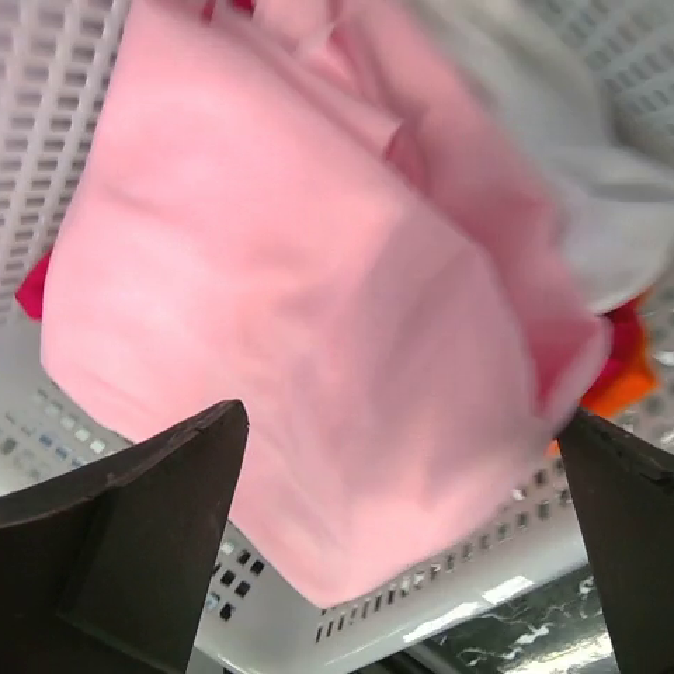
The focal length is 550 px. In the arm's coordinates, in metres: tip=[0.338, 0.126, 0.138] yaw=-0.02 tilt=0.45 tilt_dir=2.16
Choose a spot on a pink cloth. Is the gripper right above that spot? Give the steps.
Pink cloth: pixel (306, 235)
Spot straight below the gripper: (411, 396)
Error right in the image ≈ -0.039 m
Error up in the image ≈ 0.038 m
Image right, in the arm's axes = (cos(yaw), sin(yaw)) = (cos(-0.02), sin(-0.02)) = (1.000, -0.020)
Image up, in the arm's axes = (-sin(yaw), cos(yaw)) = (0.020, 1.000)
Move = error right × image right + error up × image up = -0.039 × (1.000, -0.020) + 0.038 × (0.020, 1.000) = (-0.038, 0.039) m
Target = tip + move = (0.338, 0.126) + (-0.038, 0.039) = (0.300, 0.165) m
Length of the move = √((-0.038)² + 0.039²) = 0.054 m
Lined up (within 0.02 m)? 0.054 ≥ 0.02, so no
